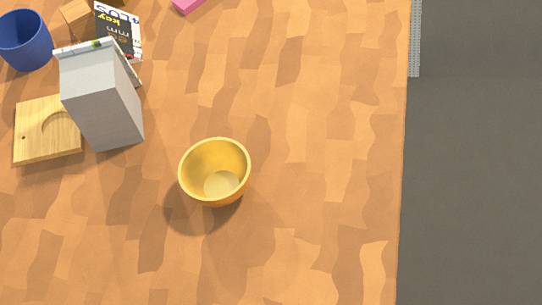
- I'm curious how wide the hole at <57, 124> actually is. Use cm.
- 4.4 cm
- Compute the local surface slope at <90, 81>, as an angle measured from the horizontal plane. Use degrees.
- 0°
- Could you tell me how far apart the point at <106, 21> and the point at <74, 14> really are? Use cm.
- 5.2 cm
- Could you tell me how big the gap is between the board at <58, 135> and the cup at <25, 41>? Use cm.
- 5.7 cm
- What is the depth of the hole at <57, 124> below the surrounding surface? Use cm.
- 0.4 cm
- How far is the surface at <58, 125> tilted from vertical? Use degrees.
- 90°
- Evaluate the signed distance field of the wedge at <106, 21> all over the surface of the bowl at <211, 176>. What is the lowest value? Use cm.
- 20.1 cm
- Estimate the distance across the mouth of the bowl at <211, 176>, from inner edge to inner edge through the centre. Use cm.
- 7.7 cm
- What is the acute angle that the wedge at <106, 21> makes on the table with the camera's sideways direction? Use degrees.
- 80°
